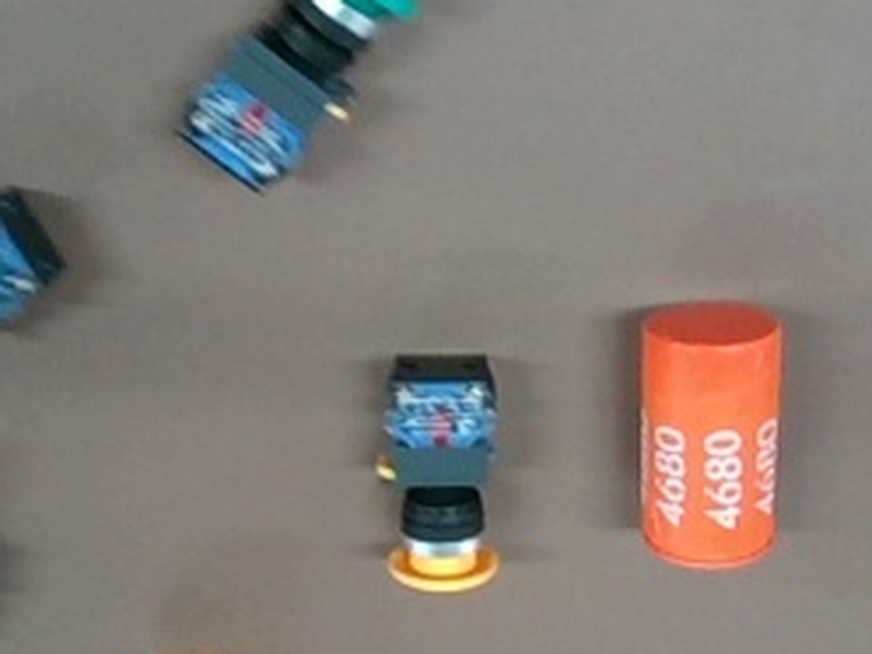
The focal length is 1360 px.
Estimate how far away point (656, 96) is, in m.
0.45
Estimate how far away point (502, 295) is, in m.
0.47
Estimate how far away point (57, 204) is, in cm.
45.6
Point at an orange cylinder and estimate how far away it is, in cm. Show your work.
Position in the image: (709, 351)
Opposite edges: (710, 306), (710, 568)
Apparent size = 568 - 306 = 262 px
Actual size ≈ 8.8 cm
Depth = focal length × actual size / apparent size = 1360 × 8.8 / 262 = 45.7 cm
